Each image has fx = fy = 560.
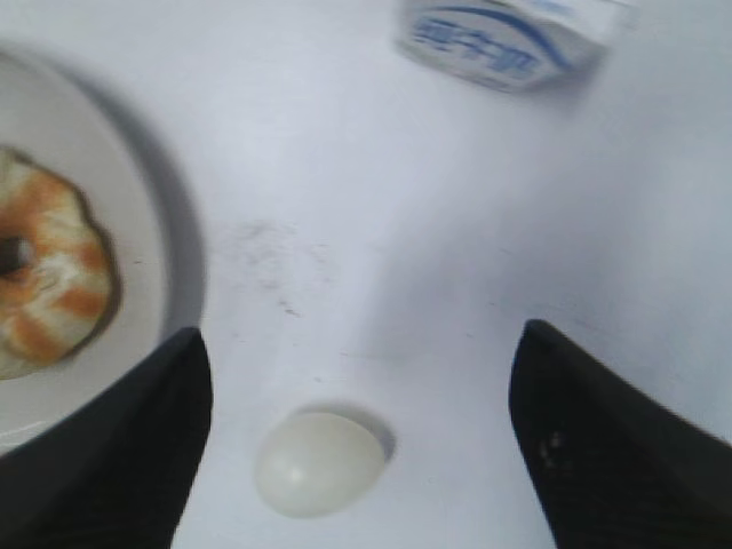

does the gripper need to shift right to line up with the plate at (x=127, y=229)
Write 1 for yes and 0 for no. 0
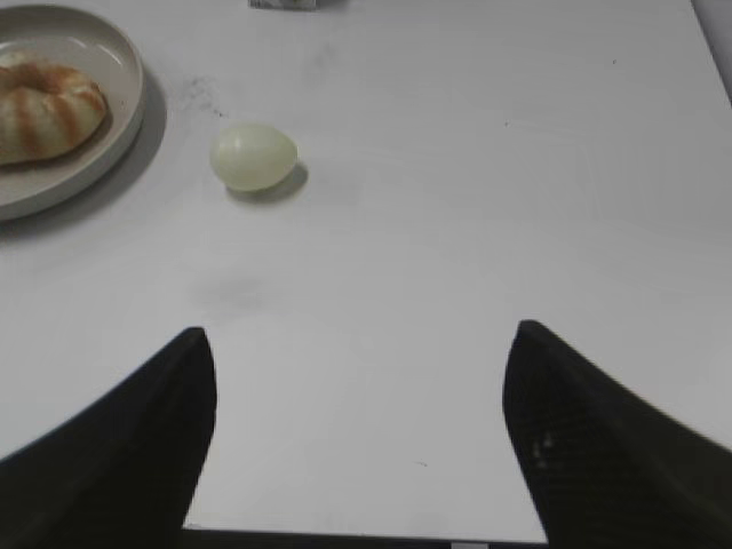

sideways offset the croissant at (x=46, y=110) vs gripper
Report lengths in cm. Compared with the fingertips, the croissant at (x=46, y=110) sits off to the side by 21.5 centimeters to the left.
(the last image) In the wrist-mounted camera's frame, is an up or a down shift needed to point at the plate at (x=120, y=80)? Seen from the hand camera, aiming at the plate at (x=120, y=80) calls for a shift up.
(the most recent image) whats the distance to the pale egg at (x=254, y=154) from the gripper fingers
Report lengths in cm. Measured at the fingertips, my distance to the pale egg at (x=254, y=154) is 28.3 centimeters.
